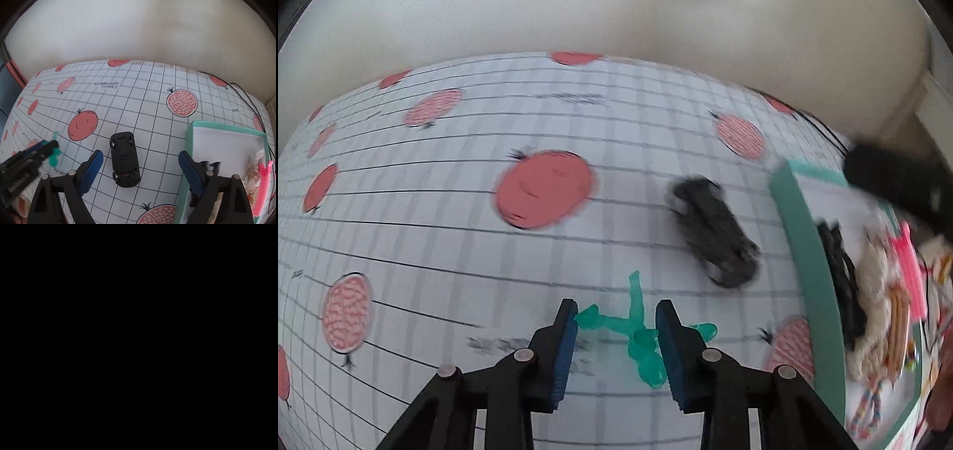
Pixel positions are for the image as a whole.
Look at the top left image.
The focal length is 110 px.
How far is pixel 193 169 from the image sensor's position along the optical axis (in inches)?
2.90

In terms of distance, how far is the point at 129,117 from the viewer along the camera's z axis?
0.589ft

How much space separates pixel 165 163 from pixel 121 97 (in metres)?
0.144

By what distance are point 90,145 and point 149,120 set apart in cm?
10.7

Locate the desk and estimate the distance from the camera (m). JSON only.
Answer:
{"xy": [155, 96], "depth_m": 0.197}

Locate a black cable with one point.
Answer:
[250, 100]

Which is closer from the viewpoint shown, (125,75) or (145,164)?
(145,164)

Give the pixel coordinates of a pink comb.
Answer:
[263, 182]

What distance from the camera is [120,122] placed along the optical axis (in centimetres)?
17.6

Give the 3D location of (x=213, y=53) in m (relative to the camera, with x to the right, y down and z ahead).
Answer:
(0.223, -0.203, 0.210)

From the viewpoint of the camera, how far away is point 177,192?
0.119 metres

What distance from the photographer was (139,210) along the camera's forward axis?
0.110 m

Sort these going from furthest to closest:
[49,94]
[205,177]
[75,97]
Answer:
[49,94]
[75,97]
[205,177]

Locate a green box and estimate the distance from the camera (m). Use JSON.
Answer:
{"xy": [189, 138], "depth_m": 0.134}

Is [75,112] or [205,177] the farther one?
[75,112]

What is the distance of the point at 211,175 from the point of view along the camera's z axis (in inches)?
2.42

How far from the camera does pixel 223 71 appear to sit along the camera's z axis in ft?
0.792

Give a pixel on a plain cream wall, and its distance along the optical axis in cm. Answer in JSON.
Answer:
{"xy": [138, 31], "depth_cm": 22.9}

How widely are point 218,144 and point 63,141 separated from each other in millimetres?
282

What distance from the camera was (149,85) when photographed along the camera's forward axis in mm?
213

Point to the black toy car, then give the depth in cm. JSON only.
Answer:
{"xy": [124, 159], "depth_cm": 12.6}

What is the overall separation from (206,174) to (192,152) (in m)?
0.052

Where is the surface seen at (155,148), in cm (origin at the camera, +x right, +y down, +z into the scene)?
(2.4, 4.0, 15.3)
